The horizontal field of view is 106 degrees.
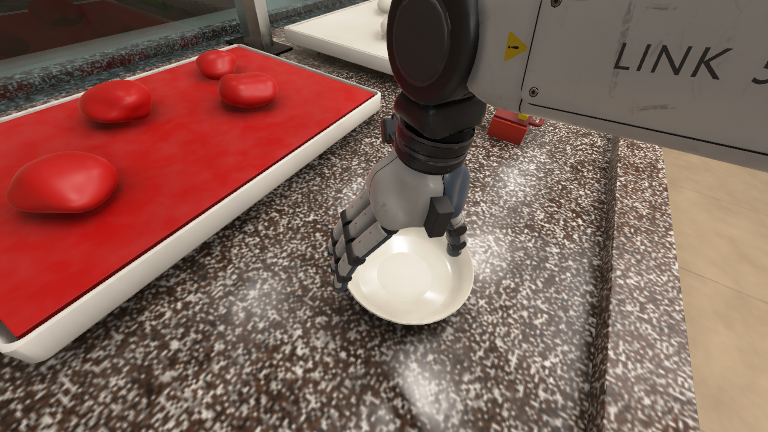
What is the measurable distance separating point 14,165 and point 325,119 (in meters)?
0.52

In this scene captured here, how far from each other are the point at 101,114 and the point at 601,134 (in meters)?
1.18

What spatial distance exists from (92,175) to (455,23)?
0.53 meters

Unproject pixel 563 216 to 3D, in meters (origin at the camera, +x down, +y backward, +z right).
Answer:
(0.001, -0.605, 0.369)

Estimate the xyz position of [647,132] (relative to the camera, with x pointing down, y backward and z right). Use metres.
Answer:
(-0.030, -0.105, 0.094)

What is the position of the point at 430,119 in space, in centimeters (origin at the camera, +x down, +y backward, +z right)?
(-6.2, -18.9, 3.0)

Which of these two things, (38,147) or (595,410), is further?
(38,147)

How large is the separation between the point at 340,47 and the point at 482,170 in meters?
0.64

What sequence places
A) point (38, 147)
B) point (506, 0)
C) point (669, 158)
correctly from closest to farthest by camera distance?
point (506, 0) < point (38, 147) < point (669, 158)

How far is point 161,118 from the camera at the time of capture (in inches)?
23.77

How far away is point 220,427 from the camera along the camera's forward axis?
334 mm

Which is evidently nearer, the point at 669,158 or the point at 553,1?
the point at 553,1

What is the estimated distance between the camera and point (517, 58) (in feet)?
0.43

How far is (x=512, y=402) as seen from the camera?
0.37 m

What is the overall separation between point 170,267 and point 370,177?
0.40 metres

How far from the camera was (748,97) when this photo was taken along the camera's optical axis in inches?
3.25

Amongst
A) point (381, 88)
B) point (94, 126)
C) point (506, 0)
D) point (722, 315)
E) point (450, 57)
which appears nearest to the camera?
point (506, 0)

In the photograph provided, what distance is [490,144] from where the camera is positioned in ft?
2.52

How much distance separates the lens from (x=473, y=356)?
1.332 feet

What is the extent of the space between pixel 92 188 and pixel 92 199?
0.055 ft

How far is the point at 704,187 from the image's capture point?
2.24 meters

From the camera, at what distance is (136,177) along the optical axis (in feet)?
1.59

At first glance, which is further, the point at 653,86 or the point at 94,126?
the point at 94,126
